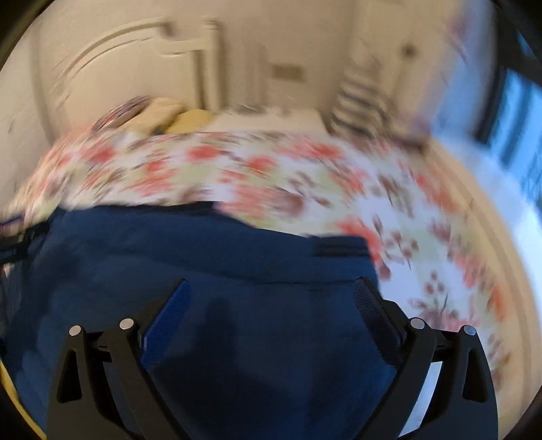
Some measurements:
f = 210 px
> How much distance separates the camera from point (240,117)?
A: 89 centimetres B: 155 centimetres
A
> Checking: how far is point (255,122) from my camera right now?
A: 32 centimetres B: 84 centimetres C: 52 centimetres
B
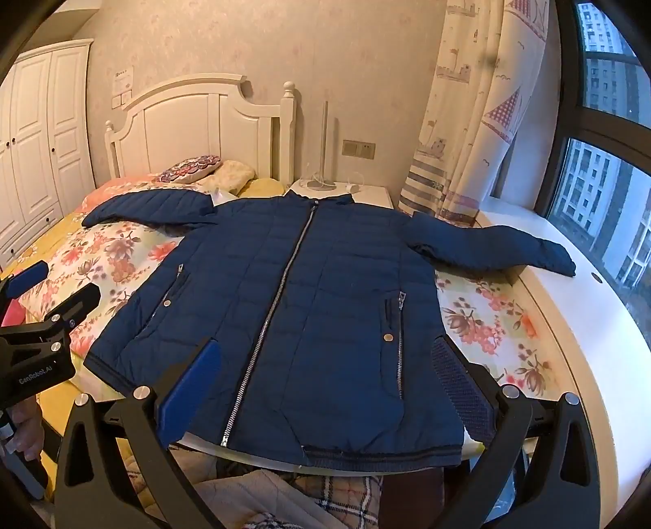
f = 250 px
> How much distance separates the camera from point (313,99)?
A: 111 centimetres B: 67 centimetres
A
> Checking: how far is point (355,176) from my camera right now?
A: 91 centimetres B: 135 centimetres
B
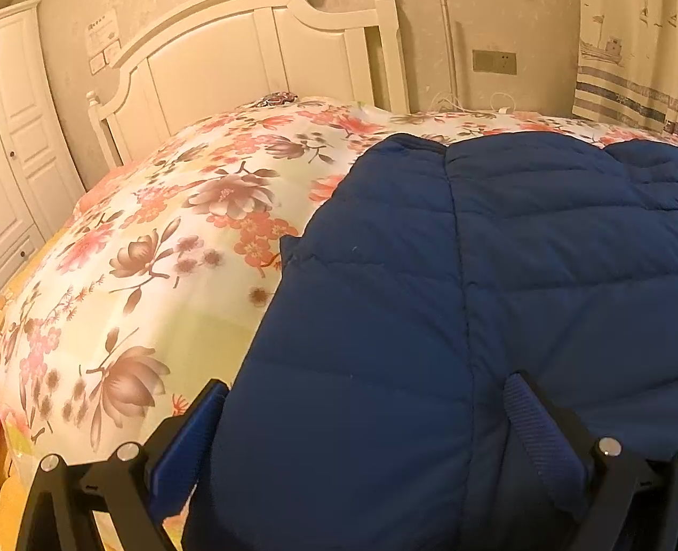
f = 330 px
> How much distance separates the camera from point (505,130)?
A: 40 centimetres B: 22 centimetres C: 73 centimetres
A
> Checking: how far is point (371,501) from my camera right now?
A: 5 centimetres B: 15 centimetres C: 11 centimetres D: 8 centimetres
D
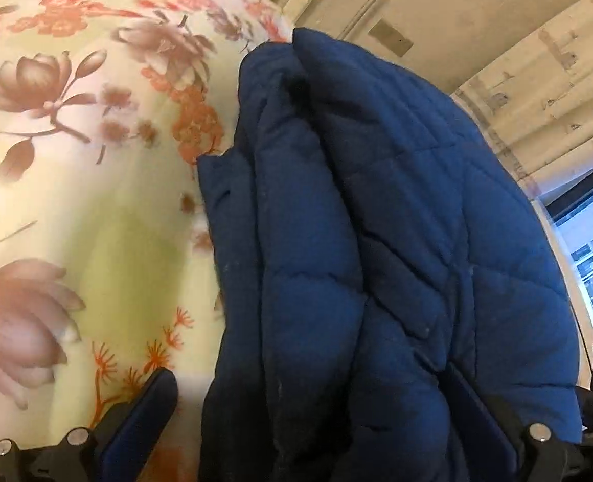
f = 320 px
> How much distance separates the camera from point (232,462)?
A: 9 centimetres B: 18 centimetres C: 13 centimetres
A
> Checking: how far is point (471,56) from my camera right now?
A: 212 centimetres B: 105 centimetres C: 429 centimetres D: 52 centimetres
B
